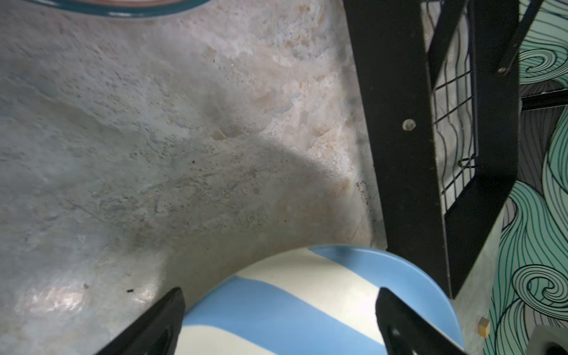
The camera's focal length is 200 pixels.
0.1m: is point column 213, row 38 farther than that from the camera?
Yes
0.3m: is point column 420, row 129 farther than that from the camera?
No
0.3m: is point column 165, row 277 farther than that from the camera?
No
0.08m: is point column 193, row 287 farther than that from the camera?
Yes
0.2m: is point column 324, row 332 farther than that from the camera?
No
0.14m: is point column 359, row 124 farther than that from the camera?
Yes
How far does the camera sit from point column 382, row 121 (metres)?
0.163m
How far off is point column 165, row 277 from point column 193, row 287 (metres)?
0.019m
